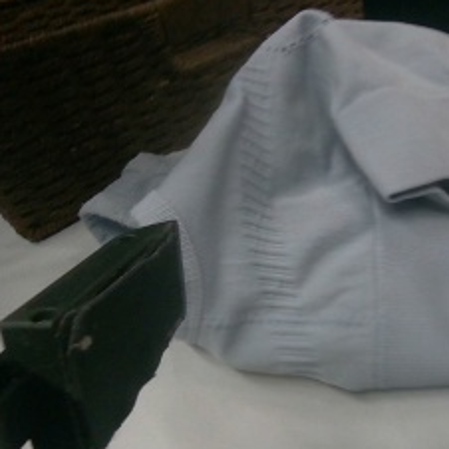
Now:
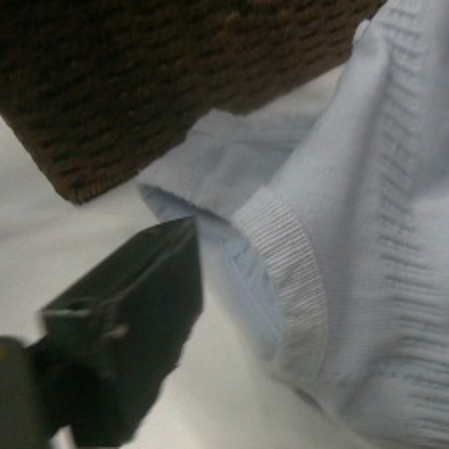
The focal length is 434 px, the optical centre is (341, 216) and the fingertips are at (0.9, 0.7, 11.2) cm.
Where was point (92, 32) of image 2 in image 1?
[44, 102]
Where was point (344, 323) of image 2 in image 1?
[215, 282]
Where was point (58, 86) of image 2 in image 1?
[17, 145]
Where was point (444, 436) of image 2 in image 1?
[294, 358]
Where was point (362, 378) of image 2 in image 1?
[235, 323]
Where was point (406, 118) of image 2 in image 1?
[262, 140]
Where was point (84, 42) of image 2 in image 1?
[38, 110]
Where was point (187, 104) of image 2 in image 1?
[128, 154]
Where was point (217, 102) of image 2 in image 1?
[155, 151]
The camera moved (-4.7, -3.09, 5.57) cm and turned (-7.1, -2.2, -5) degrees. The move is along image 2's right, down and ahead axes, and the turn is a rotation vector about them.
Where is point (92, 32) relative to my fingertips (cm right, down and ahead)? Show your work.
Same point in image 1: (44, 102)
Lens distortion: small
Corrected for the turn = (44, 102) rotated by (7.1, 2.2, 5) degrees = (69, 20)
Shift in x = 69 - 92 = -23 px
Pixels from centre = 69 - 341 = -272 px
Depth = (focal length × move right - pixels from centre × move ahead) / shift = (434 × (-4.7) - (-272) × 5.57) / (-23) = (-2039.8 - (-1515.04)) / (-23) = -524.76 / (-23) = 22.8 cm
Right of the camera ≈ -13.2 cm
Down from the camera ≈ -9.8 cm
From the fingertips = (right, down, depth) - fingertips = (-13.2, -9.8, 22.8) - (0.9, 0.7, 11.2) = (-14.1, -10.5, 11.6) cm
Would the fingertips close on that exact spot? no
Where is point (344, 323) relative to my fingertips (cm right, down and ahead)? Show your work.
Same point in image 1: (215, 282)
Lens distortion: small
Corrected for the turn = (215, 282) rotated by (7.1, 2.2, 5) degrees = (231, 217)
Shift in x = 231 - 344 = -113 px
Pixels from centre = 231 - 341 = -110 px
Depth = (focal length × move right - pixels from centre × move ahead) / shift = (434 × (-4.7) - (-110) × 5.57) / (-113) = (-2039.8 - (-612.7)) / (-113) = -1427.1 / (-113) = 12.6 cm
Right of the camera = (x - centre x) × depth / focal length = (344 - 341) × 12.6 / 434 = 0.1 cm
Down from the camera = (y - centre y) × depth / focal length = (323 - 216) × 12.6 / 434 = 3.1 cm
From the fingertips = (right, down, depth) - fingertips = (0.1, 3.1, 12.6) - (0.9, 0.7, 11.2) = (-0.8, 2.4, 1.4) cm
Would the fingertips close on that exact spot? no
